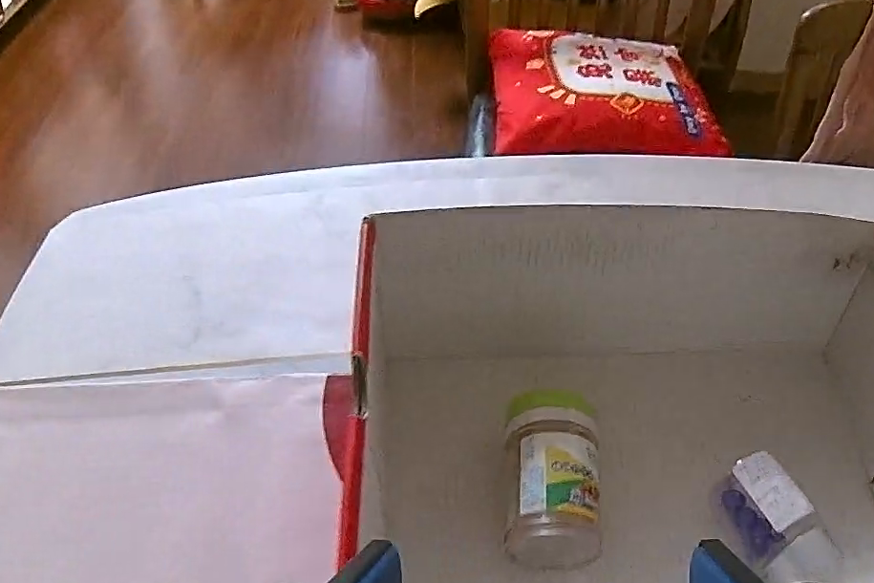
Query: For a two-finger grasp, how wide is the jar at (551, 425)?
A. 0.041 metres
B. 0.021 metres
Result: A
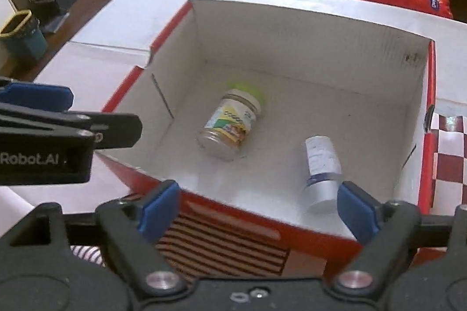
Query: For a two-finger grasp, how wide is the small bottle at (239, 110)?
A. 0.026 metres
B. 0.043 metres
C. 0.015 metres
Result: B
